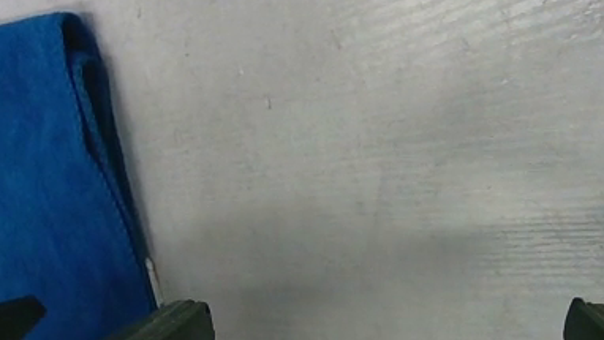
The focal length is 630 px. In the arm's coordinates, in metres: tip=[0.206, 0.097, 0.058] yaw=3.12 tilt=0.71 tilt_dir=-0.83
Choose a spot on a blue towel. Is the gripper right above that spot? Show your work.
Blue towel: at (10, 206)
Where the gripper would land: (477, 226)
Gap right in the picture ≈ -0.264 m
Gap up in the picture ≈ -0.041 m (measured parallel to the ground, though from here the point appears above the landing spot)
Picture right, in the arm's axes = (cos(yaw), sin(yaw)) = (cos(3.12), sin(3.12)) = (-1.000, 0.022)
Picture up, in the arm's axes = (-sin(yaw), cos(yaw)) = (-0.022, -1.000)
Move = gap right * picture right + gap up * picture up = -0.264 * (-1.000, 0.022) + (-0.041) * (-0.022, -1.000) = (0.265, 0.035) m
New position = tip + move = (0.206, 0.097) + (0.265, 0.035) = (0.471, 0.132) m
Distance to move = sqrt(0.265^2 + 0.035^2) = 0.267 m
Lined up (within 0.02 m)? 0.267 >= 0.02, so no
